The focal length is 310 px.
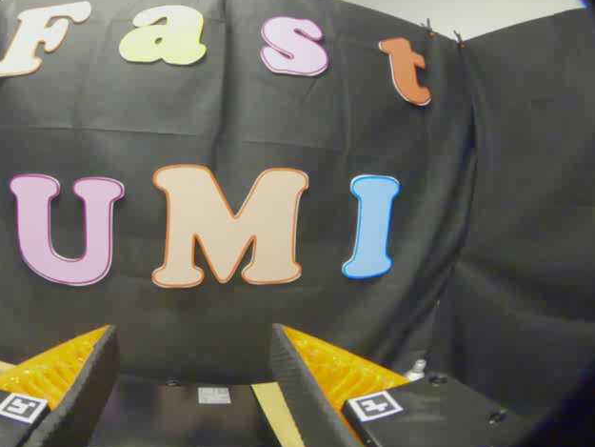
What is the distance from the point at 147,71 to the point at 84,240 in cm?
49.5

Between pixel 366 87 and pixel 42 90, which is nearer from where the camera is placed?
pixel 42 90

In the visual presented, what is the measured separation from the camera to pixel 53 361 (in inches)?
3.11

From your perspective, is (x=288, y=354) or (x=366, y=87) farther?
(x=366, y=87)

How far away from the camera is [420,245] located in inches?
36.41

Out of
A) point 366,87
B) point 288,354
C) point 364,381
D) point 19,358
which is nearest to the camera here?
point 364,381

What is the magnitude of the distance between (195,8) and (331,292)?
0.98m

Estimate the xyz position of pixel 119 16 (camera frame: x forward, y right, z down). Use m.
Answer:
(0.563, -0.429, -0.654)

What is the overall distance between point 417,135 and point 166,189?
0.78 metres

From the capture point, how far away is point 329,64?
2.619ft

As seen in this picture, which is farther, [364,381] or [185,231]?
[185,231]

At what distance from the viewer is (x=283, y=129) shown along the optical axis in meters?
0.74

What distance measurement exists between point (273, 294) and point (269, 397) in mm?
319

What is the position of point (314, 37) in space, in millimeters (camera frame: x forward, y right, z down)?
(780, 97, -619)

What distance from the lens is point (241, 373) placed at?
741mm

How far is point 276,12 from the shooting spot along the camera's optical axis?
73.5cm

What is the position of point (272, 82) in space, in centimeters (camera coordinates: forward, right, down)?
(72.8, -4.3, -41.2)

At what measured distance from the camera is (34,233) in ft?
1.70

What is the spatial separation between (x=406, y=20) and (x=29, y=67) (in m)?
1.36

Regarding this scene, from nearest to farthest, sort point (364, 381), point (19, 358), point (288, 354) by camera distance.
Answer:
point (364, 381) < point (288, 354) < point (19, 358)

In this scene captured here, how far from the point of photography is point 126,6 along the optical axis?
0.57 metres

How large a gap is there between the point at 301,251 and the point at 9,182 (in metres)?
0.75

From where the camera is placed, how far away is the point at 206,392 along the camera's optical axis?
0.43 metres
